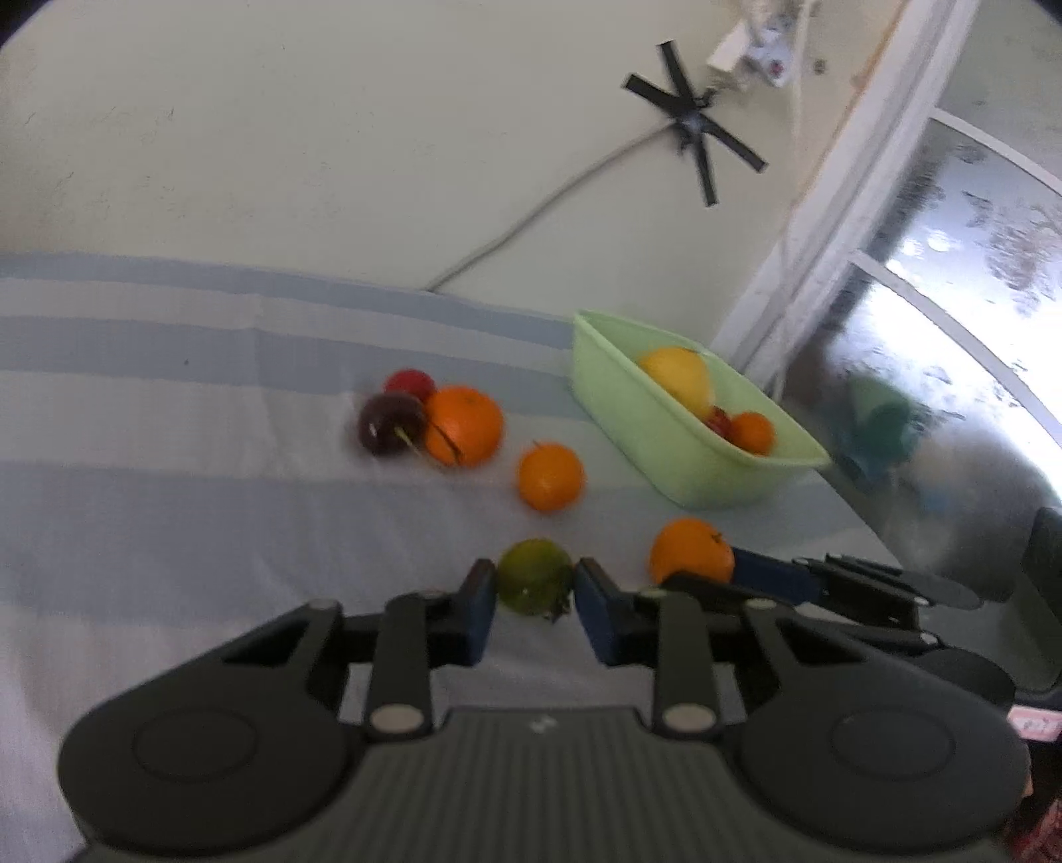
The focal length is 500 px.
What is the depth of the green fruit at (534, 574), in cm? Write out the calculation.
Actual size ≈ 2.2 cm
Edges: (529, 615), (539, 538)
Size in pixels = sqrt((539 - 529)^2 + (615 - 538)^2) = 78 px
Distance from the camera = focal length * actual size / size in pixels = 500 * 2.2 / 78 = 14.1 cm
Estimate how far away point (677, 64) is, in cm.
34.1
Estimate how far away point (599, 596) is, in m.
0.11
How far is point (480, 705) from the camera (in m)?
0.14
